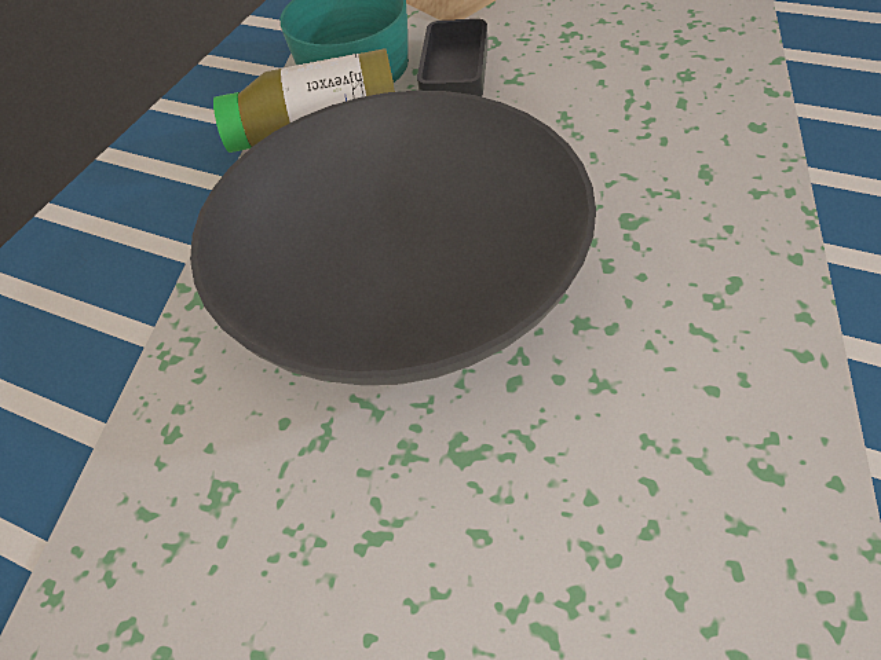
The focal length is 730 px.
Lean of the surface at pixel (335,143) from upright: 33°
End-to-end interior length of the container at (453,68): 6.2 centimeters
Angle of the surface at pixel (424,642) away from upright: 90°
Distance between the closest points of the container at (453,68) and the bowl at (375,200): 5.6 centimeters
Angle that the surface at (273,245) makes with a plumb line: 54°
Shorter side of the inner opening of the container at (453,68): 3.2 centimeters
